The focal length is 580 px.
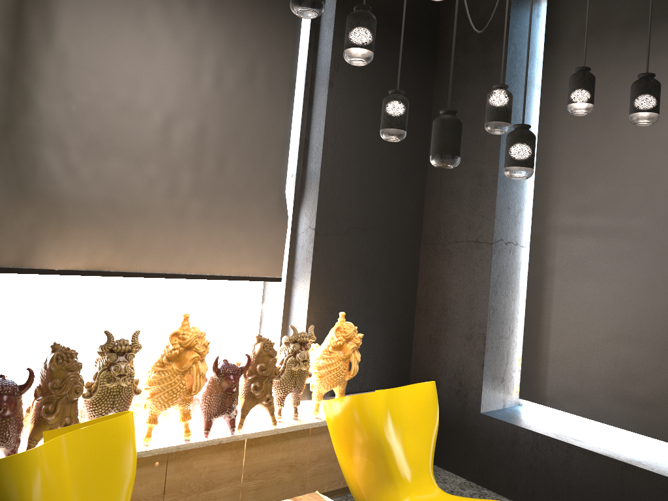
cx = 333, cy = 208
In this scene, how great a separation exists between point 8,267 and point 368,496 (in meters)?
2.17

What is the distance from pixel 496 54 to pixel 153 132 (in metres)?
2.56

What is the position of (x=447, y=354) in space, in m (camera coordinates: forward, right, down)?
(4.38, 0.86, 1.11)

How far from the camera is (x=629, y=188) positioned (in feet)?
12.8

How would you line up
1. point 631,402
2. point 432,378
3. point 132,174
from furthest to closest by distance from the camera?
point 432,378 > point 631,402 > point 132,174

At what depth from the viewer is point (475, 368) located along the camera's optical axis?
417 centimetres

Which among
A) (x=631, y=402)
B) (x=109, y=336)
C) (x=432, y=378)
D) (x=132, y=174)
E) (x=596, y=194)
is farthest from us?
(x=432, y=378)

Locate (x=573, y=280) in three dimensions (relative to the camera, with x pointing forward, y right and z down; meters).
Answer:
(4.13, 1.72, 0.51)

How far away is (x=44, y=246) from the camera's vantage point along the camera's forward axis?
3071 mm

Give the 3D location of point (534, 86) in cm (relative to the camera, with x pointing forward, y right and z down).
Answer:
(450, 156, -95)

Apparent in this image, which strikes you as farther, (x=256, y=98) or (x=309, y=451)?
(x=256, y=98)

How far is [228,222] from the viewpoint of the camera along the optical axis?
3.79 m

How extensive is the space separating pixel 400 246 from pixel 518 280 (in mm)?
923

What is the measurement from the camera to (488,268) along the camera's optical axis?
4178mm

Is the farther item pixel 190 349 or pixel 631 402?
pixel 631 402

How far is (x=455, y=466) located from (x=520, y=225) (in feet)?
6.06

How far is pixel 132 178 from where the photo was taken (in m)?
3.38

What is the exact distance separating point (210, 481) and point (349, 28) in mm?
2402

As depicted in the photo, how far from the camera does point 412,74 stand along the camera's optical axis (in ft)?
15.1

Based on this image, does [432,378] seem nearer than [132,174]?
No

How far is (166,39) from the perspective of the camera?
3.51 meters

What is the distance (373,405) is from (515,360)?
6.35ft

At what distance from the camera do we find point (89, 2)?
3198 millimetres
